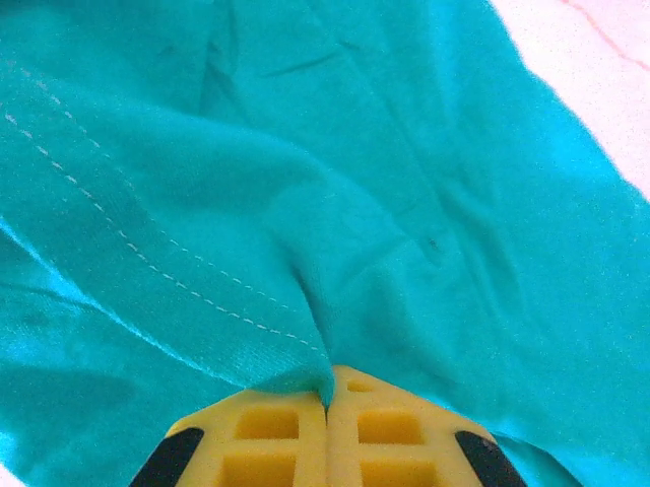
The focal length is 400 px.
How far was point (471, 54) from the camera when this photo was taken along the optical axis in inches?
5.38

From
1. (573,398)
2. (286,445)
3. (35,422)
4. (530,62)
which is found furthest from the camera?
(530,62)

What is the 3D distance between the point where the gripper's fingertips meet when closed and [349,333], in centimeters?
1.8

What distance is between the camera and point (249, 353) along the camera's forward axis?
3.11 inches

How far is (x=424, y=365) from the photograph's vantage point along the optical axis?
0.111 metres

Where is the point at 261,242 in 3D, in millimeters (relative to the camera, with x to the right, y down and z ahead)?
(-16, 0, 103)

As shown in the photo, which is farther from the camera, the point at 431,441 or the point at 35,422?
the point at 35,422

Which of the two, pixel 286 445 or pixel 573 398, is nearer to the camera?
pixel 286 445

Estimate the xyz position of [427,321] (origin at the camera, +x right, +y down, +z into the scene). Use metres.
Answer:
(0.029, 0.022, 0.113)

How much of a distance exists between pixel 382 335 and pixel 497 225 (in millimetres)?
53

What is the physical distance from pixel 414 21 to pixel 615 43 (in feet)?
0.370

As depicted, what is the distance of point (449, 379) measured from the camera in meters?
0.111

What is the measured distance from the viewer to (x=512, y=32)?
0.168 metres

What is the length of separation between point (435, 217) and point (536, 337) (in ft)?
0.162

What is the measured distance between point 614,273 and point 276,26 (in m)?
0.144

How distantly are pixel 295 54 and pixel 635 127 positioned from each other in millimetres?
152

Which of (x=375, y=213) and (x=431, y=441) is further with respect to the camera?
(x=375, y=213)

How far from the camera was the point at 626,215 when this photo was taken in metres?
0.142

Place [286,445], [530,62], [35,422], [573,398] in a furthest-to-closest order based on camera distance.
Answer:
[530,62] > [573,398] > [35,422] > [286,445]

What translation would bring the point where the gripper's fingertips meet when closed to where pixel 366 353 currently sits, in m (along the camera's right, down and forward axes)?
(0.011, -0.003, 0.016)

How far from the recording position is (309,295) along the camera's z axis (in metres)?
0.105

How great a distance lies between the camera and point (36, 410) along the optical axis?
101 mm

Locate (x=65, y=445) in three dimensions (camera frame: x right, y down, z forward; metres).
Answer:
(-0.066, 0.052, 0.102)

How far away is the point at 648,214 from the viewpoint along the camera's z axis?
14.4 centimetres

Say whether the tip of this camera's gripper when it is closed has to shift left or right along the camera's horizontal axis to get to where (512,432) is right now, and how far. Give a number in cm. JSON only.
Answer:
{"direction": "right", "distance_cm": 5.4}

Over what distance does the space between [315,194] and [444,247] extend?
0.044 metres

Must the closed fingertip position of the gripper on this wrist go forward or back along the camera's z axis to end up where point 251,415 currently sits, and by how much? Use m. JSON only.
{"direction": "back", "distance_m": 0.023}
